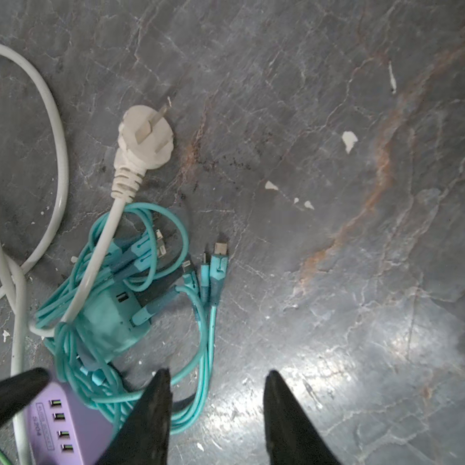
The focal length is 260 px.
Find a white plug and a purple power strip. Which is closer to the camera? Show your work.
White plug: at (145, 131), depth ≈ 16.3 cm
Purple power strip: at (69, 430), depth ≈ 18.5 cm
Comparison: 16.3 < 18.5
Closer to the camera: white plug
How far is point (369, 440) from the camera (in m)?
0.153
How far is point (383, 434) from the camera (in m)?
0.150
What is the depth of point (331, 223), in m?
0.149
